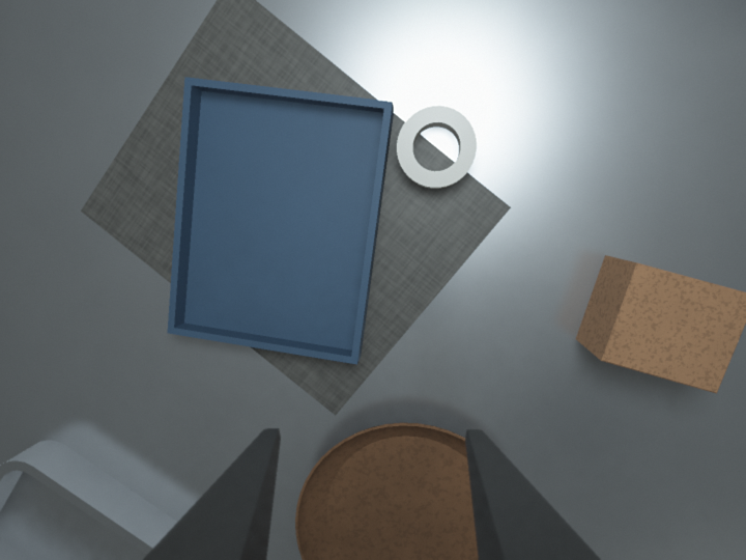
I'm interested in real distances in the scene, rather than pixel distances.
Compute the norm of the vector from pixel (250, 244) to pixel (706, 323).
About 30.4 cm.

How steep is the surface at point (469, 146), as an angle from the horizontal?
About 0°.

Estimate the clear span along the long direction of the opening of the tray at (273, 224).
About 17.3 cm.

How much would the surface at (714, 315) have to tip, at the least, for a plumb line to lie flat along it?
About 90°.

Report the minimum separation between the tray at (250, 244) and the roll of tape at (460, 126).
About 0.7 cm.

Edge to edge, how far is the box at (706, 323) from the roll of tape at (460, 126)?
About 11.3 cm.

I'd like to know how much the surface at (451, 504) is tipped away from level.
About 0°.

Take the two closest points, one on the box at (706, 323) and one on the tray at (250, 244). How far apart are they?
About 15.3 cm.

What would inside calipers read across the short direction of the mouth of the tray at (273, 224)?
About 13.4 cm.

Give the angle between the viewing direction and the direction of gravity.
About 10°.

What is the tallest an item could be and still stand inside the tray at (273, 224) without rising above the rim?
About 1.6 cm.

